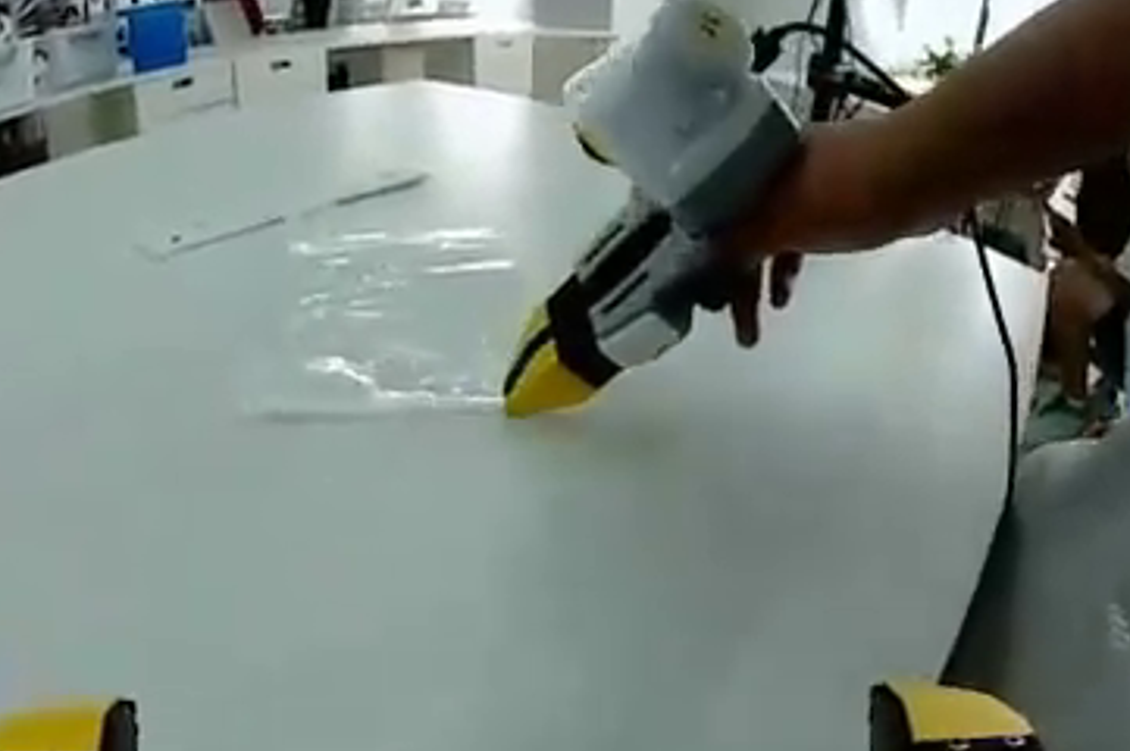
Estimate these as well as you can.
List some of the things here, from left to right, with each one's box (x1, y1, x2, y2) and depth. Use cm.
blue box: [122, 0, 188, 72], 188.7 cm
white cabinet: [135, 59, 235, 131], 204.1 cm
white cabinet: [232, 47, 329, 110], 220.4 cm
clear plastic bag: [244, 228, 529, 419], 40.1 cm
white cabinet: [473, 34, 532, 97], 325.5 cm

